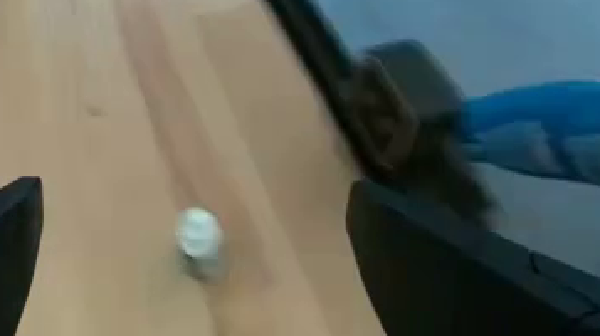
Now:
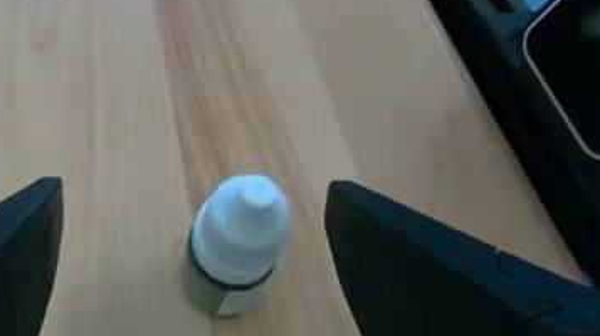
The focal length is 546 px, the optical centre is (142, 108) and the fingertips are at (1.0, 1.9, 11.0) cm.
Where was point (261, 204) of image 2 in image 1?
[199, 220]
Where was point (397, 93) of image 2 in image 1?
[291, 139]
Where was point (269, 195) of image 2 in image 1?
[202, 217]
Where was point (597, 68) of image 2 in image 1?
[374, 119]
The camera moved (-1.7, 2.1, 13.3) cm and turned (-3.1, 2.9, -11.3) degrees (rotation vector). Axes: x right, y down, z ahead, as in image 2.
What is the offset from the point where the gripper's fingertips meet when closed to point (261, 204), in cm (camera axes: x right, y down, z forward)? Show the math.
In image 1: (199, 220)
Lens distortion: small
Without the rotation = (199, 220) rotated by (3.1, -2.9, 11.3) degrees = (151, 196)
Parallax in x = 151 - 261 = -110 px
Pixels from centre = 151 - 142 = 9 px
Depth = (focal length · move right - pixels from centre · move ahead) / parallax = (546 · (-1.7) - 9 · 13.3) / (-110) = (-928.2 - 119.7) / (-110) = -1047.9 / (-110) = 9.5 cm
Right of the camera = (x - centre x) · depth / focal length = (261 - 142) · 9.5 / 546 = 2.1 cm
Down from the camera = (y - centre y) · depth / focal length = (204 - 108) · 9.5 / 546 = 1.7 cm
Offset = (right, down, depth) - fingertips = (2.1, 1.7, 9.5) - (1.0, 1.9, 11.0) = (1.1, -0.2, -1.5) cm
Would the fingertips close on that exact spot? yes
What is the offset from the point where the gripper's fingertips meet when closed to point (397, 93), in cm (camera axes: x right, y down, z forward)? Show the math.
In image 1: (291, 139)
Lens distortion: small
Without the rotation = (291, 139) rotated by (3.1, -2.9, 11.3) degrees = (256, 135)
Parallax in x = 256 - 397 = -141 px
Pixels from centre = 256 - 142 = 114 px
Depth = (focal length · move right - pixels from centre · move ahead) / parallax = (546 · (-1.7) - 114 · 13.3) / (-141) = (-928.2 - 1516.2) / (-141) = -2444.4 / (-141) = 17.3 cm
Right of the camera = (x - centre x) · depth / focal length = (397 - 142) · 17.3 / 546 = 8.1 cm
Down from the camera = (y - centre y) · depth / focal length = (93 - 108) · 17.3 / 546 = -0.5 cm
Offset = (right, down, depth) - fingertips = (8.1, -0.5, 17.3) - (1.0, 1.9, 11.0) = (7.1, -2.4, 6.3) cm
Would the fingertips close on that exact spot? no
